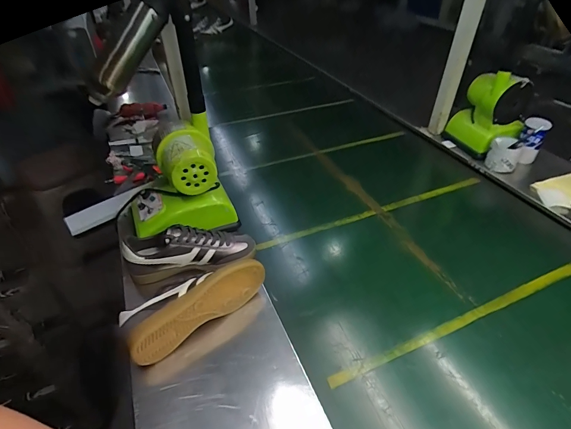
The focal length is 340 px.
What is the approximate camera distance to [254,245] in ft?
2.55

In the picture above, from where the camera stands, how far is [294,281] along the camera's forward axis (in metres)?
0.74

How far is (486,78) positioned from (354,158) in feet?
1.46

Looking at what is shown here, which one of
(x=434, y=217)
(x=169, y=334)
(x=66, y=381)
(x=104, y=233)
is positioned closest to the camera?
(x=169, y=334)

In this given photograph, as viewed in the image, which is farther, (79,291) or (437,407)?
(79,291)

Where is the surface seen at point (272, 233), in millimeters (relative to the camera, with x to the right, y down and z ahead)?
(-32, 49, 860)

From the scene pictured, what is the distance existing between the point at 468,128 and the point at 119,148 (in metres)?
1.14

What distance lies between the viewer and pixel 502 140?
1005 millimetres

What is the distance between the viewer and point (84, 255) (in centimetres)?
163.0

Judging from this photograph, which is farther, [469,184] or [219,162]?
[219,162]

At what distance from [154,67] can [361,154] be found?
1.20 m

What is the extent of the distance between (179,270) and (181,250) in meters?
0.05

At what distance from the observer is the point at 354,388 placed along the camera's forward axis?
572mm

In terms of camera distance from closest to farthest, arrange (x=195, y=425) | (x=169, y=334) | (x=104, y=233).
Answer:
1. (x=195, y=425)
2. (x=169, y=334)
3. (x=104, y=233)

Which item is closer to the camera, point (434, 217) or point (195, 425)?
point (195, 425)

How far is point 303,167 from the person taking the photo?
1131 millimetres

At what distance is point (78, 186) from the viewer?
1.53 m

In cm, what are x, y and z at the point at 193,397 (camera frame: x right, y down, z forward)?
(-14.4, 28.7, 53.7)

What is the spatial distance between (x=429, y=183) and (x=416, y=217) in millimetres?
164

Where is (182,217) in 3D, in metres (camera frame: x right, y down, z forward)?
(-0.229, 0.006, 0.759)

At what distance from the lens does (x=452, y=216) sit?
1.09 meters

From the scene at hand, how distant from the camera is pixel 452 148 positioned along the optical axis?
3.698ft

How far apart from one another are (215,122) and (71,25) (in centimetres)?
71.5
